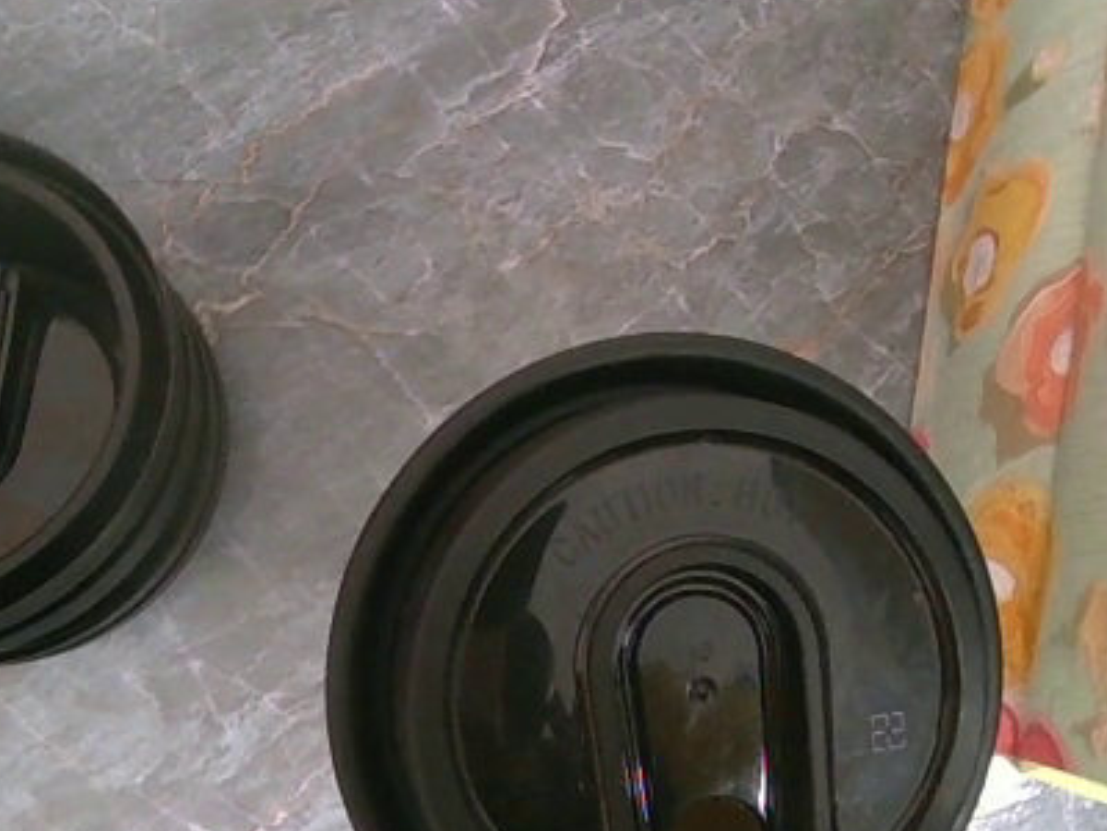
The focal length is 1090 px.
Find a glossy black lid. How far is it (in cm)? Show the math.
Position in the image: (665, 668)
Edge pixels: (330, 675), (997, 675)
Size in pixels = 997 - 330 = 667 px
True size ≈ 8.3 cm
Distance = focal length · true size / size in pixels = 1090 · 8.3 / 667 = 13.6 cm
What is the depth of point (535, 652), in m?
0.126
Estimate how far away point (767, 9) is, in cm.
25.2
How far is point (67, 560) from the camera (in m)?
0.171
